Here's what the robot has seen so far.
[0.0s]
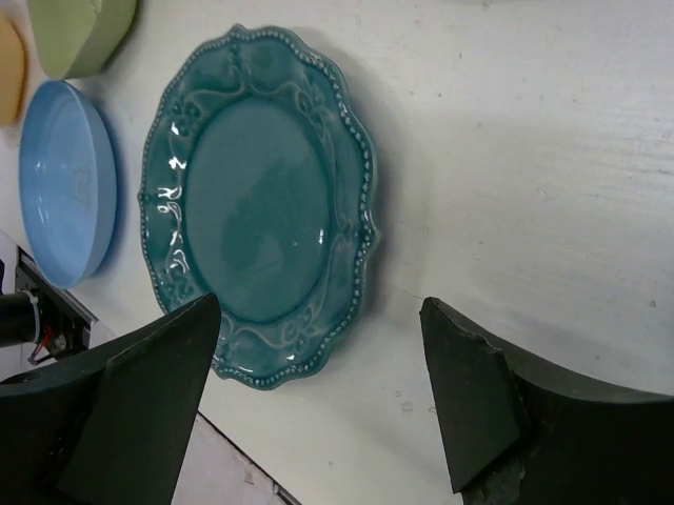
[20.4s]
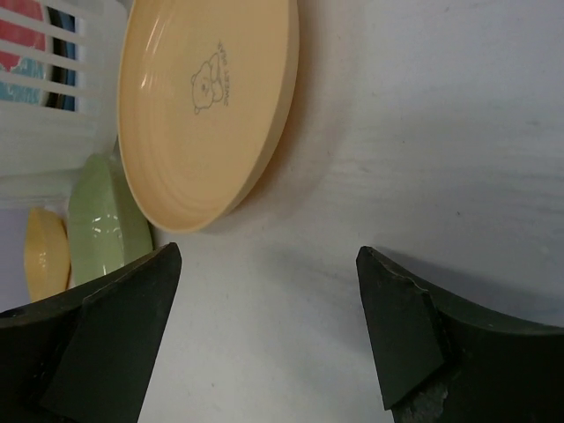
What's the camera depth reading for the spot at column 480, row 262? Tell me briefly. Looks like 12.4 centimetres.
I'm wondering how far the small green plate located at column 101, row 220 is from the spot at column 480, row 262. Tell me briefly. I'd say 36.5 centimetres.
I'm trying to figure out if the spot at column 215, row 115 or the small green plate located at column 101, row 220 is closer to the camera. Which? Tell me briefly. The spot at column 215, row 115 is closest.
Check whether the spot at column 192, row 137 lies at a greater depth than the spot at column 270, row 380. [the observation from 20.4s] yes
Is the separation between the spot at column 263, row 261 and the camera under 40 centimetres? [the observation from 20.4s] yes
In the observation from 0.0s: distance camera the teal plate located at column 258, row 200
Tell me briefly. 24.9 centimetres from the camera.
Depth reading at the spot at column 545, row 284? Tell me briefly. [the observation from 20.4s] Estimated at 11.0 centimetres.
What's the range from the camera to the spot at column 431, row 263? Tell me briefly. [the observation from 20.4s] Roughly 13.6 centimetres.
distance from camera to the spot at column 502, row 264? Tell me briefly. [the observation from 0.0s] Close to 17.0 centimetres.
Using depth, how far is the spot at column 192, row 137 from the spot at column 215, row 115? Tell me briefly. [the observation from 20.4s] Around 3.2 centimetres.
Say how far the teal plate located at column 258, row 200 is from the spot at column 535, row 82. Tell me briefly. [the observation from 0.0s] approx 15.7 centimetres
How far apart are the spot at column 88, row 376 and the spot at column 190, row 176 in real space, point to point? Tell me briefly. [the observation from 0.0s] Approximately 23.3 centimetres.
